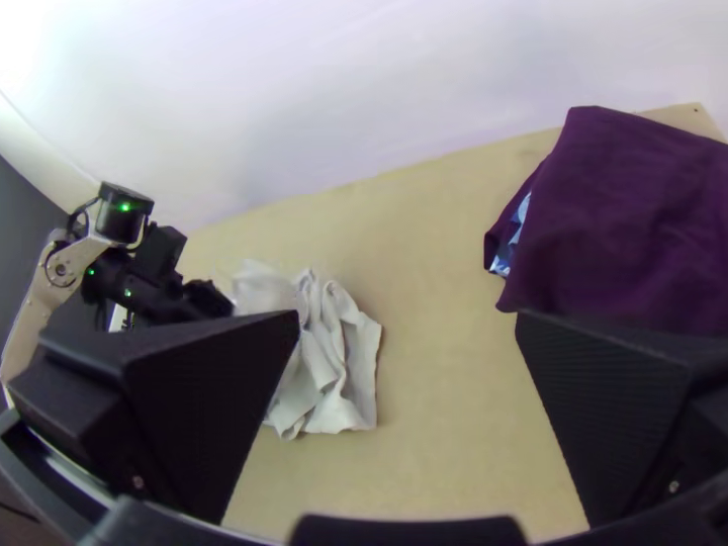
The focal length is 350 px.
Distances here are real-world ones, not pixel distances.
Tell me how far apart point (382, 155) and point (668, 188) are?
0.563 metres

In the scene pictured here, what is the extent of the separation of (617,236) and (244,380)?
243mm

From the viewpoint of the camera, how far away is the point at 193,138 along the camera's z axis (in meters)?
0.697

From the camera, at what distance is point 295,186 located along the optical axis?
0.812 meters

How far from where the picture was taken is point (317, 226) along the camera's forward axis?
58.7cm

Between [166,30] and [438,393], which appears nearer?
[438,393]

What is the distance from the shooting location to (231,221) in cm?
76.7

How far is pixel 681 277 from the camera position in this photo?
158mm

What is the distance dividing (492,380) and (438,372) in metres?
0.063

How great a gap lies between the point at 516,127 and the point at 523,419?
1.637 ft

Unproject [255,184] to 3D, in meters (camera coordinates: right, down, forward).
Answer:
(-0.278, -0.215, 0.826)

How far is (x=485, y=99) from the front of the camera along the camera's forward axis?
51.1 centimetres

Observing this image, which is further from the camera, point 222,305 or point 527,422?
point 222,305

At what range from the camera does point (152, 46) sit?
0.468m

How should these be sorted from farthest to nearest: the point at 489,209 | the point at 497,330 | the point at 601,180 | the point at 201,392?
the point at 489,209 > the point at 497,330 > the point at 601,180 > the point at 201,392

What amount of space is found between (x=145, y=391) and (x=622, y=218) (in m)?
0.271

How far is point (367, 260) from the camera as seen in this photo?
49.8cm

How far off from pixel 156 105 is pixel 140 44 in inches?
6.45

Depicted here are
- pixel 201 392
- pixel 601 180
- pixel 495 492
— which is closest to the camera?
pixel 201 392

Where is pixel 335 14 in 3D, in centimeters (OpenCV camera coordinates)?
(-5.7, -37.9, 41.2)

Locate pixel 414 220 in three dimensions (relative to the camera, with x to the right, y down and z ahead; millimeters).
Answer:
(70, -73, 483)

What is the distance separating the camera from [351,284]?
49.5 centimetres

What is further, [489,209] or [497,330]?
[489,209]
